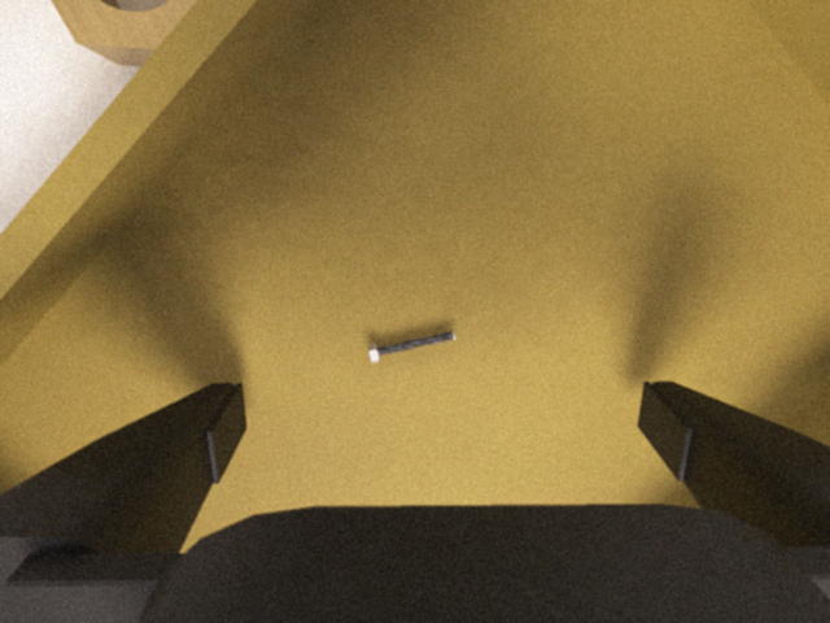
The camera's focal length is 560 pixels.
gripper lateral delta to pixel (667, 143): 5.8 centimeters right.
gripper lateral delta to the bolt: 0.9 centimeters left.
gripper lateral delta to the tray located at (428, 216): 0.4 centimeters left.
